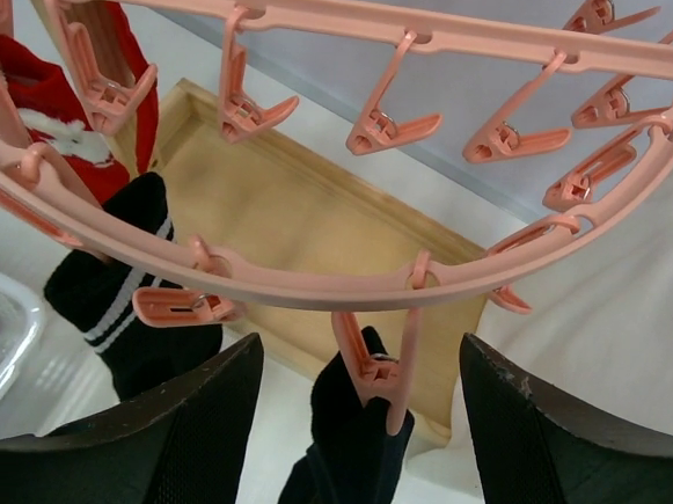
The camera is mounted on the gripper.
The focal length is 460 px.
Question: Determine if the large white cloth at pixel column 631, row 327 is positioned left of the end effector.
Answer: No

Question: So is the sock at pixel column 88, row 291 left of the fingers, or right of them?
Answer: left

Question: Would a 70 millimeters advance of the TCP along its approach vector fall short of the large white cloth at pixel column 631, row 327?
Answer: Yes

